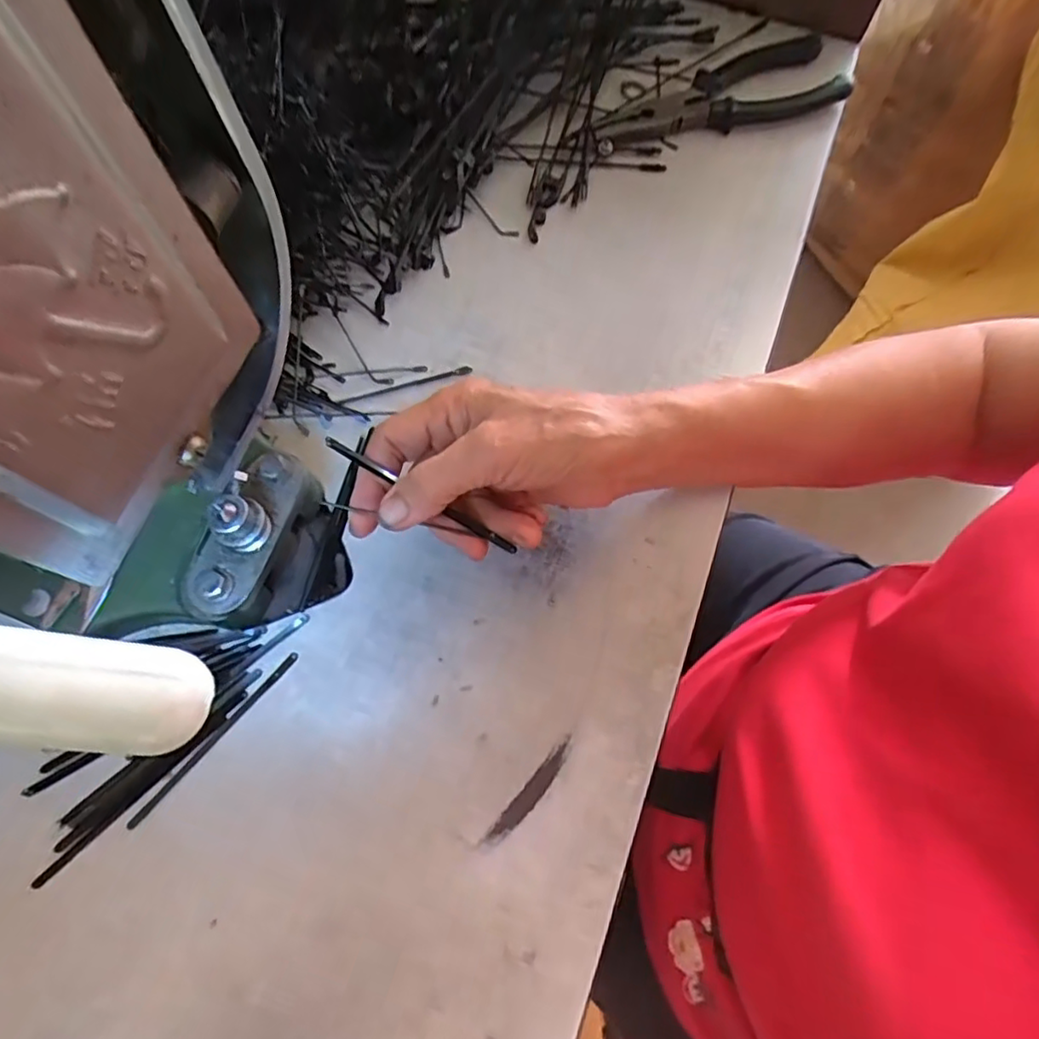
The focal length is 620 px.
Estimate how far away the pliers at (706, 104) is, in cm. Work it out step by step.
Edge pixels: (594, 143), (846, 75)
Physical span across the view ≈ 17.4 cm
Span in pixels = √((846 − 594)² + (143 − 75)²) = 261 px
Depth = focal length × physical span ÷ span in pixels = 620 × 17.4 ÷ 261 = 41.3 cm
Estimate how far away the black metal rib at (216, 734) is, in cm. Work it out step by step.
Edge pixels: (296, 653), (127, 829)
Physical span across the view ≈ 11.5 cm
Span in pixels = √((296 − 127)² + (829 − 653)²) = 244 px
Depth = focal length × physical span ÷ span in pixels = 620 × 11.5 ÷ 244 = 29.2 cm
